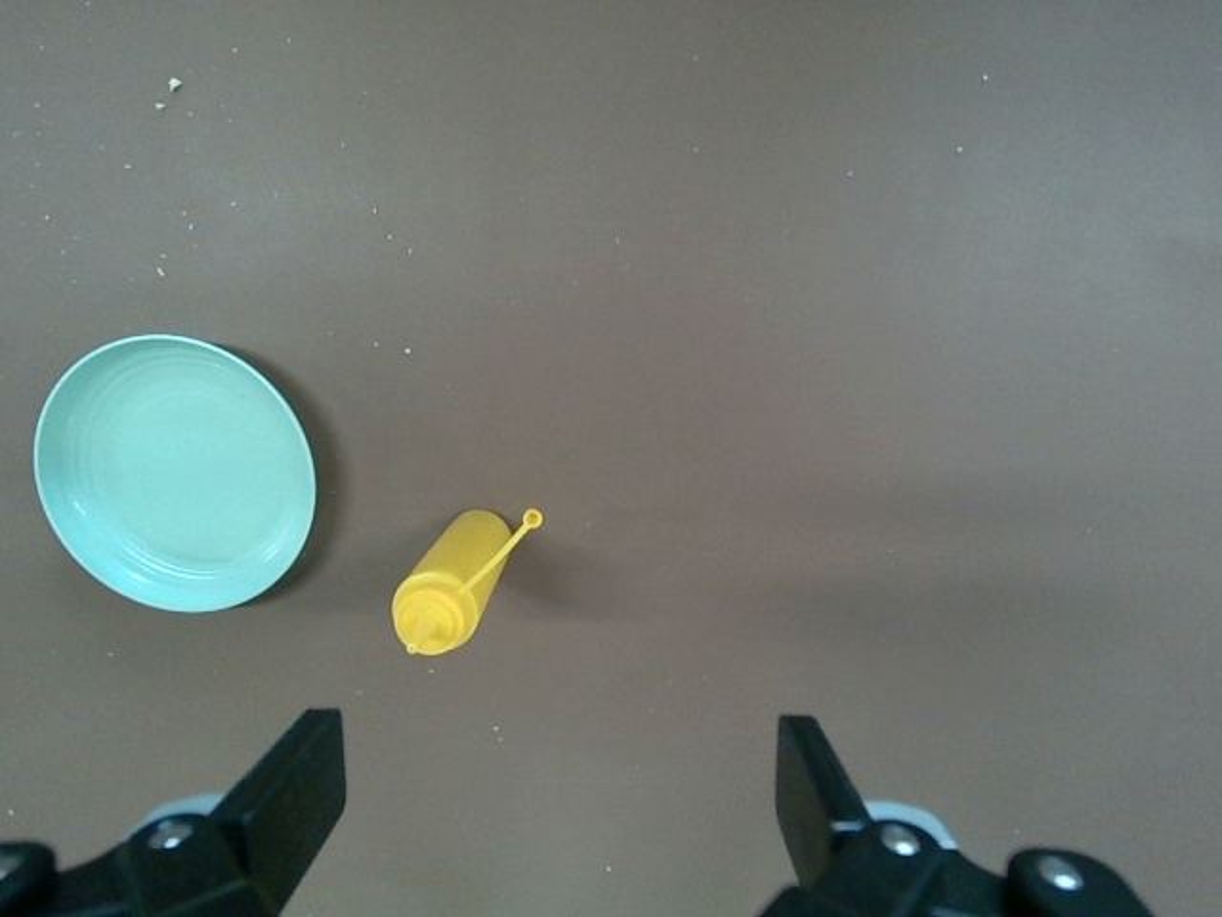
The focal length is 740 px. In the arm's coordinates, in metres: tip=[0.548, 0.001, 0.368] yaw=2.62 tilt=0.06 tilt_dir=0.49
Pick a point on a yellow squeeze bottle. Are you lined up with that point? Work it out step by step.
Yellow squeeze bottle: pixel (440, 602)
Spot straight below the gripper: (610, 460)
Gap right in the image ≈ -0.088 m
Gap up in the image ≈ -0.050 m
Image right, in the arm's axes = (cos(yaw), sin(yaw)) = (cos(2.62), sin(2.62)) = (-0.867, 0.498)
Image up, in the arm's axes = (-sin(yaw), cos(yaw)) = (-0.498, -0.867)
Move = gap right × image right + gap up × image up = -0.088 × (-0.867, 0.498) + (-0.050) × (-0.498, -0.867) = (0.101, 0.000) m
Goal = tip + move = (0.548, 0.001) + (0.101, 0.000) = (0.649, 0.001) m
Length of the move = √(0.101² + 0.000²) = 0.101 m
Lined up (within 0.02 m)? 0.101 ≥ 0.02, so no
